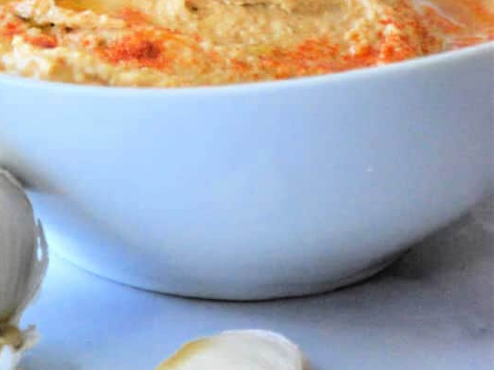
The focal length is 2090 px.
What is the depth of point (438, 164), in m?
0.374
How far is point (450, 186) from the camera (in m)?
0.379
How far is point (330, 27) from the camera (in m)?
0.410
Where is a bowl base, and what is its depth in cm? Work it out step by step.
Pixel: (246, 290)
Opposite edges: (50, 249), (387, 267)
Size in the image = √((387 - 50)² + (267 - 249)²) = 337 px
True size ≈ 6.4 cm
Depth = focal length · true size / size in the image = 2090 · 6.4 / 337 = 39.7 cm
